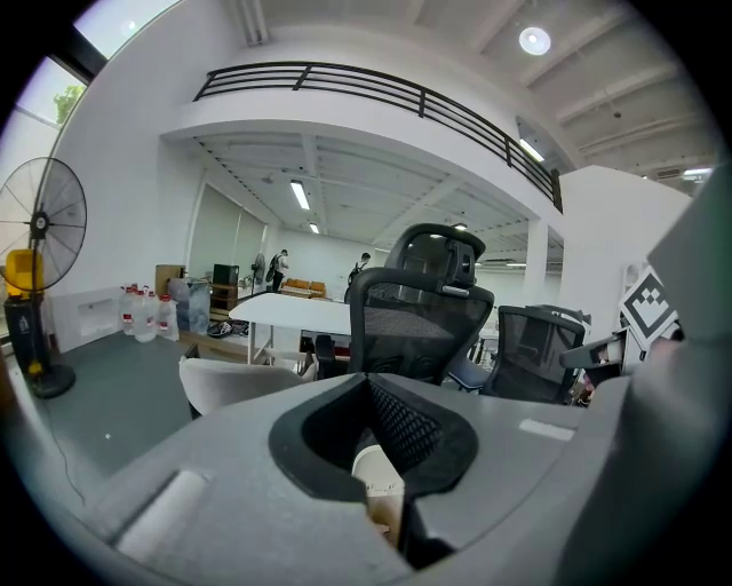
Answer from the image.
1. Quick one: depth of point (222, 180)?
248.2 centimeters
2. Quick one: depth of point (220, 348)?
198.5 centimeters
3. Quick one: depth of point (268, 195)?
364.8 centimeters
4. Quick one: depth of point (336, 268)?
523.3 centimeters
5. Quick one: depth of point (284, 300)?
107.9 centimeters
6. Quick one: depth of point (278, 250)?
486.9 centimeters
